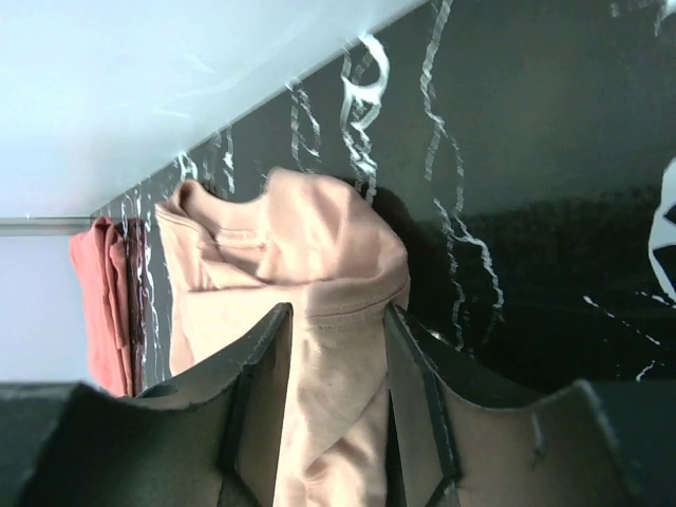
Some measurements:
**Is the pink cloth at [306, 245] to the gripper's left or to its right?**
left

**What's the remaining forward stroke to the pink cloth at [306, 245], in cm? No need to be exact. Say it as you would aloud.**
four centimetres

